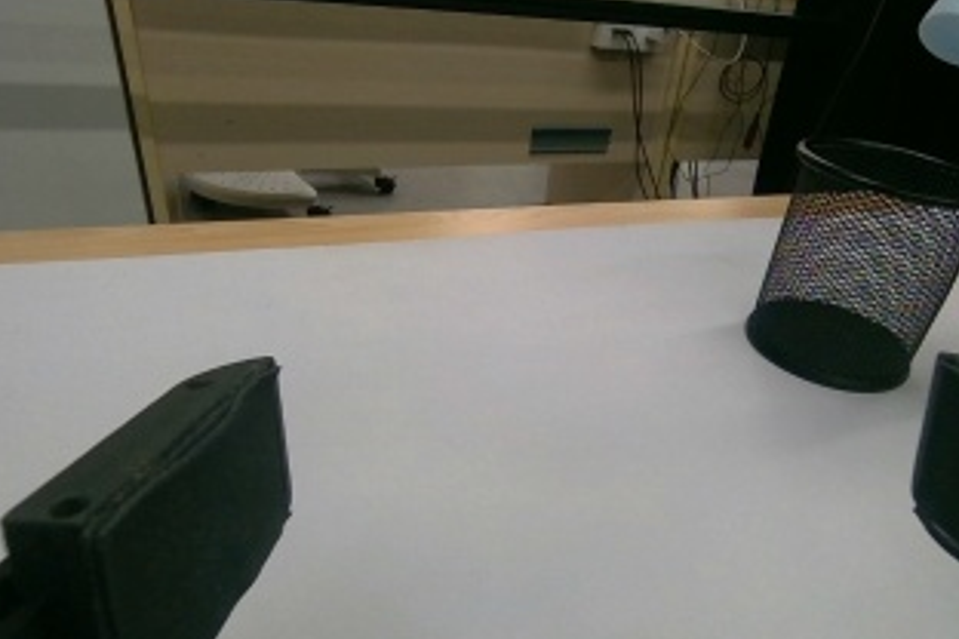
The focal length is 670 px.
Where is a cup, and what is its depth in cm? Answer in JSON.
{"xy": [889, 210], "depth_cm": 27.2}
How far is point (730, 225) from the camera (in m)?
0.490
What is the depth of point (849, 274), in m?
0.292
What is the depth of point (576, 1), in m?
1.117
